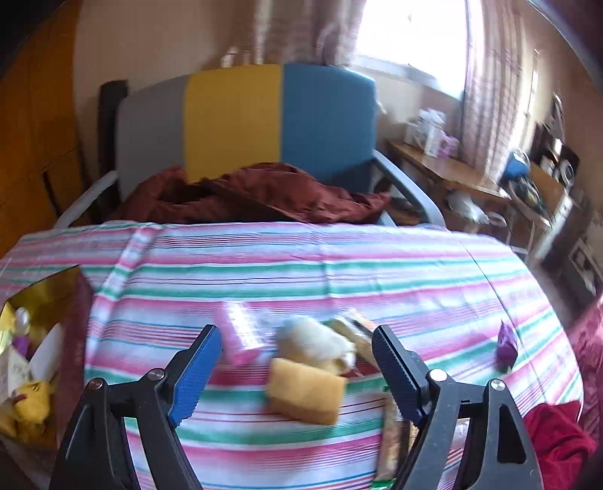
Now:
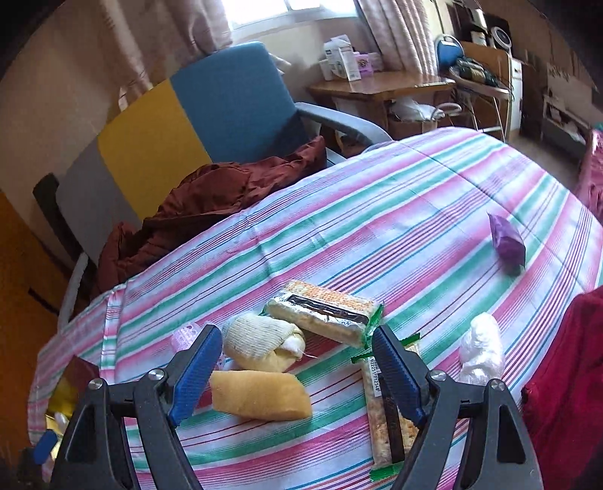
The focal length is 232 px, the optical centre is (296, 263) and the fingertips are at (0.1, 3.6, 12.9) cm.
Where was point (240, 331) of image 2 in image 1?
[309, 331]
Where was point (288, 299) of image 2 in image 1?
[351, 322]
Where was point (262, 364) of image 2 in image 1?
[323, 367]
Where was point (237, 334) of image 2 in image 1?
[306, 333]
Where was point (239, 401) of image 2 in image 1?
[302, 391]
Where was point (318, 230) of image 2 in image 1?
[377, 276]
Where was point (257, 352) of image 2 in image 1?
[322, 356]
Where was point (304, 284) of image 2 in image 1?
[361, 315]
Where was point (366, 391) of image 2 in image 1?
[387, 415]
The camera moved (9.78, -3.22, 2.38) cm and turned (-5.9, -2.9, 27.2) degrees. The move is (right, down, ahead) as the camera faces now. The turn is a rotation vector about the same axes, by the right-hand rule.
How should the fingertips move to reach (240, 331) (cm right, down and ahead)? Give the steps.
Match in image 1: (309, 331)
Lens distortion: small
With the camera's turn undone = (309, 331) rotated by (5.9, 2.9, -27.2) degrees = (344, 291)
Parallax in x = 344 − 240 = 104 px
Pixels from centre = 344 − 296 = 48 px
Depth = (focal length × move right − pixels from centre × move ahead) ÷ parallax = (232 × 9.78 − 48 × 2.38) ÷ 104 = (2268.96 − 114.24) ÷ 104 = 2154.72 ÷ 104 = 20.7 cm
Right of the camera ≈ -5.2 cm
Down from the camera ≈ 6.4 cm
Offset = (right, down, depth) − fingertips = (-5.2, 6.4, 20.7) − (0.1, 3.6, 12.9) = (-5.3, 2.8, 7.8) cm
Between the fingers? no
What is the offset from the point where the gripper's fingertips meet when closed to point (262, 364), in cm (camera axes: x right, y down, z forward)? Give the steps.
Match in image 1: (323, 367)
Lens distortion: small
With the camera's turn undone = (323, 367) rotated by (5.9, 2.9, -27.2) degrees = (372, 316)
Parallax in x = 372 − 262 = 110 px
Pixels from centre = 372 − 296 = 76 px
Depth = (focal length × move right − pixels from centre × move ahead) ÷ parallax = (232 × 9.78 − 76 × 2.38) ÷ 110 = (2268.96 − 180.88) ÷ 110 = 2088.08 ÷ 110 = 19.0 cm
Right of the camera ≈ -2.9 cm
Down from the camera ≈ 9.0 cm
Offset = (right, down, depth) − fingertips = (-2.9, 9.0, 19.0) − (0.1, 3.6, 12.9) = (-3.0, 5.4, 6.1) cm
Between the fingers? no
